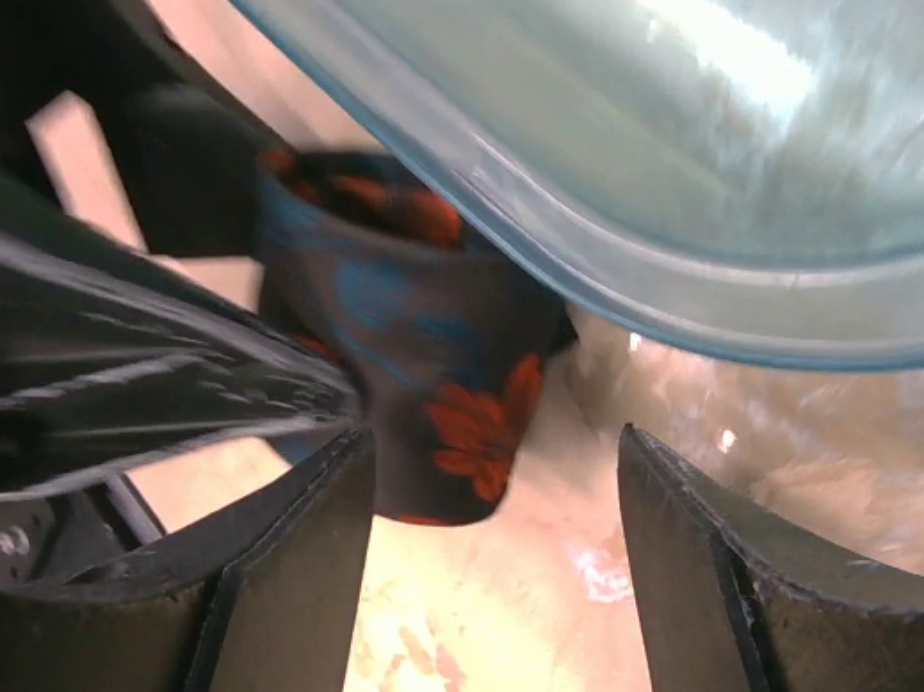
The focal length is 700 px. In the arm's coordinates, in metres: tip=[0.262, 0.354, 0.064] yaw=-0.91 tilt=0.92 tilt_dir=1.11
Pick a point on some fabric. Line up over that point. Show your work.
Fabric: pixel (381, 280)
Going straight down, the gripper lands at: (594, 408)
Gap right in the image ≈ -0.022 m
Gap up in the image ≈ 0.035 m
Image right, in the arm's axes = (cos(yaw), sin(yaw)) = (cos(-0.91), sin(-0.91)) = (0.614, -0.790)
Image up, in the arm's axes = (-sin(yaw), cos(yaw)) = (0.790, 0.614)
Move = gap right × image right + gap up × image up = -0.022 × (0.614, -0.790) + 0.035 × (0.790, 0.614) = (0.014, 0.039) m
Goal = tip + move = (0.262, 0.354) + (0.014, 0.039) = (0.276, 0.393) m
Length of the move = √(0.014² + 0.039²) = 0.041 m
Lined up to begin with (within 0.02 m)? 0.041 ≥ 0.02, so no
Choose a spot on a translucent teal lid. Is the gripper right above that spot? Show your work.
Translucent teal lid: pixel (764, 141)
Going straight down, the gripper lands at: (594, 408)
Gap right in the image ≈ 0.046 m
Gap up in the image ≈ 0.068 m
Image right, in the arm's axes = (cos(yaw), sin(yaw)) = (cos(-0.91), sin(-0.91)) = (0.614, -0.790)
Image up, in the arm's axes = (-sin(yaw), cos(yaw)) = (0.790, 0.614)
Move = gap right × image right + gap up × image up = 0.046 × (0.614, -0.790) + 0.068 × (0.790, 0.614) = (0.082, 0.005) m
Goal = tip + move = (0.262, 0.354) + (0.082, 0.005) = (0.344, 0.359) m
Length of the move = √(0.082² + 0.005²) = 0.082 m
Lined up (within 0.02 m)? 0.082 ≥ 0.02, so no
